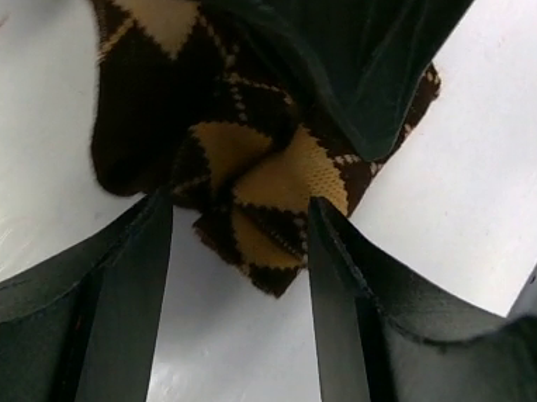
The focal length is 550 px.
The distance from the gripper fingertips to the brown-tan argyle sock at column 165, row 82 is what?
4.9 centimetres.
